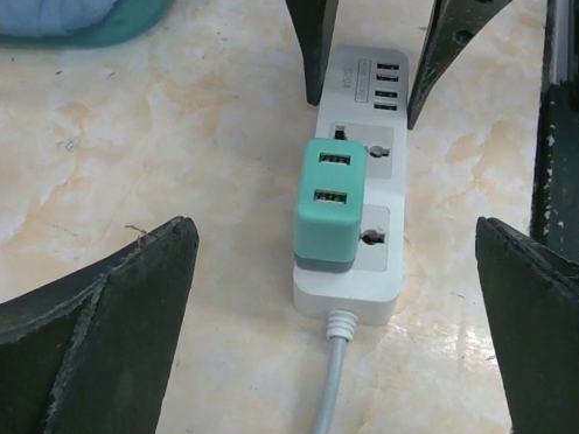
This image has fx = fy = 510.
- Report the longest visible dimension of the teal plug. [centimetres] Digits only.
= 5.7
- From where this photo was taken, how far away is the white power strip @ (364, 90) (centimetres)? Digits only.
= 28.6
- What's the 3D distance the teal plug @ (334, 166) to the white power strip @ (364, 90) (centimetres)? Digits only.
= 9.7
- In the real world, how wide is the teal plug (centimetres)? Digits only.
= 2.5
